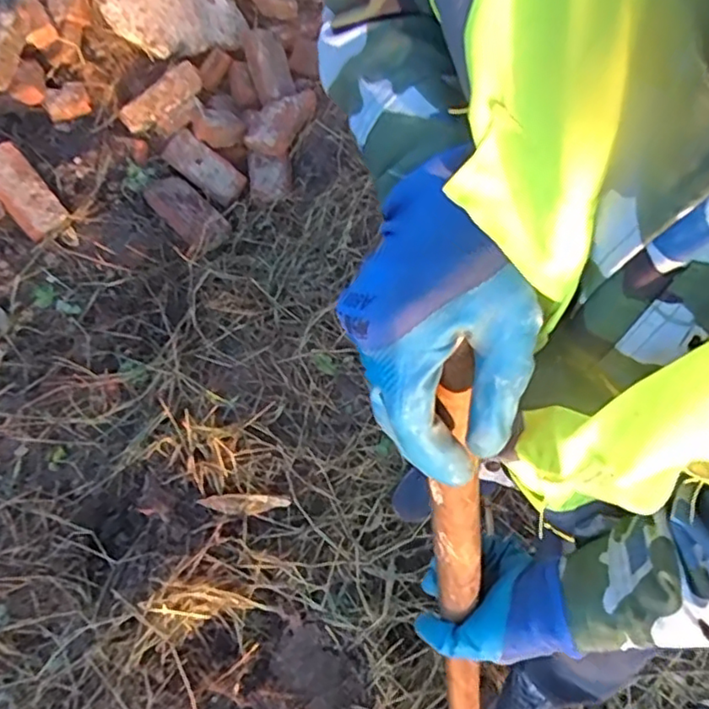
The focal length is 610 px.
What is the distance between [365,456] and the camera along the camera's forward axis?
130.2 centimetres

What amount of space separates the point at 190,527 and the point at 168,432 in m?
0.216

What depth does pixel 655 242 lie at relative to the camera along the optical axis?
0.693 feet

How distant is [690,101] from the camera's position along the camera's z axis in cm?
17.6

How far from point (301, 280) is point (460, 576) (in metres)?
1.193

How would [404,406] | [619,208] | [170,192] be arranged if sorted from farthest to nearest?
1. [170,192]
2. [404,406]
3. [619,208]

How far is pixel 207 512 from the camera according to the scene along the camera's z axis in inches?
49.72

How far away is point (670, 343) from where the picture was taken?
0.816 ft

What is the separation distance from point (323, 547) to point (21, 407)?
0.746 meters

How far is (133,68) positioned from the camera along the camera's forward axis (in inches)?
71.08

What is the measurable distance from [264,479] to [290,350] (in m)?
0.312

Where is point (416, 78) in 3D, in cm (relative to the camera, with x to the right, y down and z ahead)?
(3.1, -13.9, 30.9)

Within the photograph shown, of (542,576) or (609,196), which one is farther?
(542,576)

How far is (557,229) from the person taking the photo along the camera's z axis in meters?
0.247

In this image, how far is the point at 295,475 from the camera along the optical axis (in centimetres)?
129.8

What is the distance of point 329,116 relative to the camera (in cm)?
179.3

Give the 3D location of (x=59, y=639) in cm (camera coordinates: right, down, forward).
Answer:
(-59.5, 57.4, 123.9)

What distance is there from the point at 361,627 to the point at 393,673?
0.328 feet

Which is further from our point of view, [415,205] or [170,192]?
[170,192]

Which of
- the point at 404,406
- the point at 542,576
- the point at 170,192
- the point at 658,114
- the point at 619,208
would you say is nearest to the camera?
the point at 658,114

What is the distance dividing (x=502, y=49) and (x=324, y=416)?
1141 mm

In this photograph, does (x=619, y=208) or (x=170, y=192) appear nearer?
(x=619, y=208)

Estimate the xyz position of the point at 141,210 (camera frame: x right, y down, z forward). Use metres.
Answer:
(-0.588, -0.397, 1.695)
